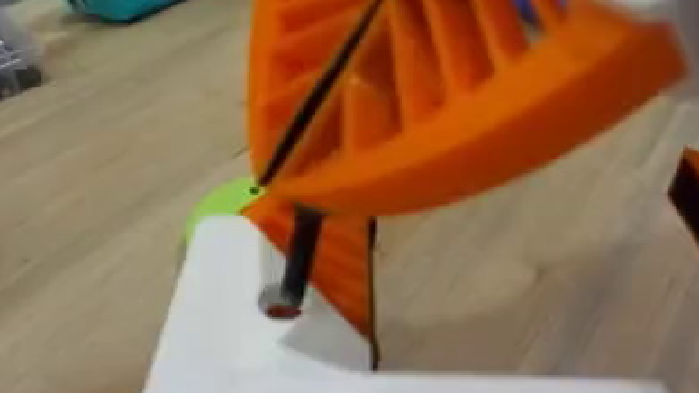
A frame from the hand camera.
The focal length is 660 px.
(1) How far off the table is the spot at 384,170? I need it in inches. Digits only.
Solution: 9.2
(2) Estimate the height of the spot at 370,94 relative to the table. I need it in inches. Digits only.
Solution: 9.3
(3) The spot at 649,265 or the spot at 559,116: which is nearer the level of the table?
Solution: spot at 649,265
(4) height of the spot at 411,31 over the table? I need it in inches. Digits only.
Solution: 9.6
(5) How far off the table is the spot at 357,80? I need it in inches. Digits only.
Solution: 9.4
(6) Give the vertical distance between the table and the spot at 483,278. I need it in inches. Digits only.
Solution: 0.0
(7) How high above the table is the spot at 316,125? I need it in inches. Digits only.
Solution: 9.1
